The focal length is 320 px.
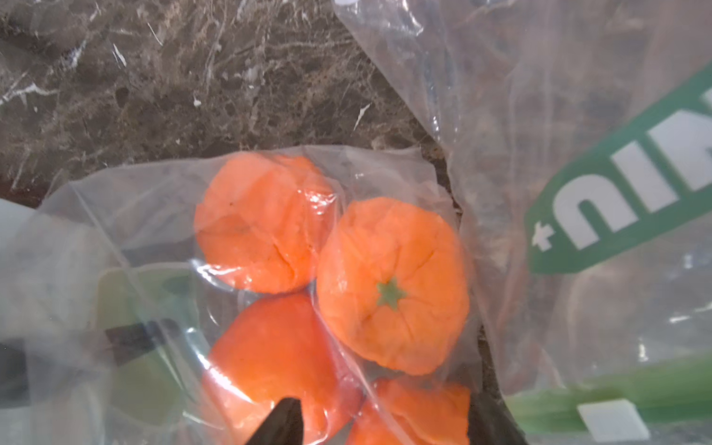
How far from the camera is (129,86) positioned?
0.285 m

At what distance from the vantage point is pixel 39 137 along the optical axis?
1.087ft

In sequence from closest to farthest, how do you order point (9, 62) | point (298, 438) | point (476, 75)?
point (298, 438), point (476, 75), point (9, 62)

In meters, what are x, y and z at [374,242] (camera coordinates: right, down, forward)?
(0.007, 0.007, 0.117)

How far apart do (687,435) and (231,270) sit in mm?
210

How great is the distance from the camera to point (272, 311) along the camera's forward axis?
14.7 centimetres

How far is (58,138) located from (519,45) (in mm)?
390

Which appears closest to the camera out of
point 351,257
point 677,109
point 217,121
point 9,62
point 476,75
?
point 677,109

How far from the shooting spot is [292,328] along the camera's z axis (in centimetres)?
14.0

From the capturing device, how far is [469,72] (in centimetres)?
17.2

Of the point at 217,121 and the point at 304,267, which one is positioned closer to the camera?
the point at 304,267

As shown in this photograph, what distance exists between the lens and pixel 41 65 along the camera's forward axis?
1.116 ft

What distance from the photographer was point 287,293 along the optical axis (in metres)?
0.151

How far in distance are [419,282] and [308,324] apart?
0.185ft

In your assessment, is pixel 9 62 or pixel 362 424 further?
pixel 9 62

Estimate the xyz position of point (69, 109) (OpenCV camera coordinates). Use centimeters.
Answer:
(-25.7, -9.5, 31.6)

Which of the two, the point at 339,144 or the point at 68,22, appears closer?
the point at 339,144

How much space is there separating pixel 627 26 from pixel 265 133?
0.210 meters

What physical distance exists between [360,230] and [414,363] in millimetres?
50

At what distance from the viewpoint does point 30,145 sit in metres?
0.337

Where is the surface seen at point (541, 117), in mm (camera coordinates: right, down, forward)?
(95, -49, 155)

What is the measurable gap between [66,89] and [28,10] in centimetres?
11.1

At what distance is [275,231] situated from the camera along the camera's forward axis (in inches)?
5.74
